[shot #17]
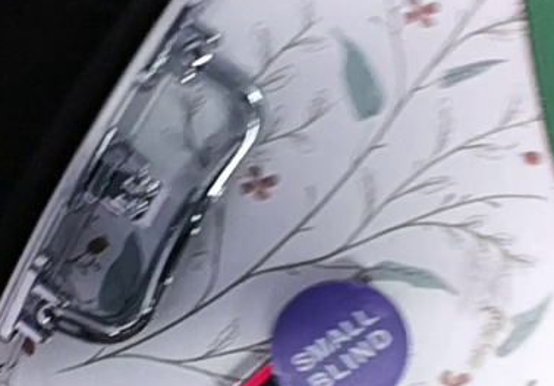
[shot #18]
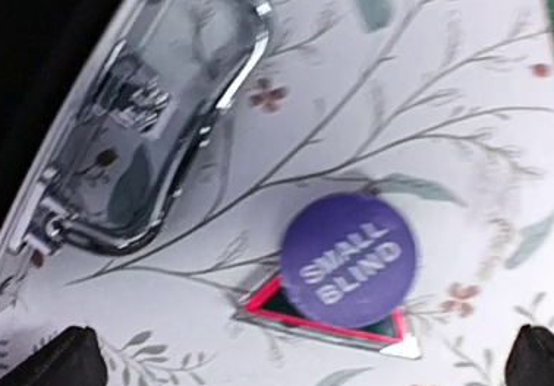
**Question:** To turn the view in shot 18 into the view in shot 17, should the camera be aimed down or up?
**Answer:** up

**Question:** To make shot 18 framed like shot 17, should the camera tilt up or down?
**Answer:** up

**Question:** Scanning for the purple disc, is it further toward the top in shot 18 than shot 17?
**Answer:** yes

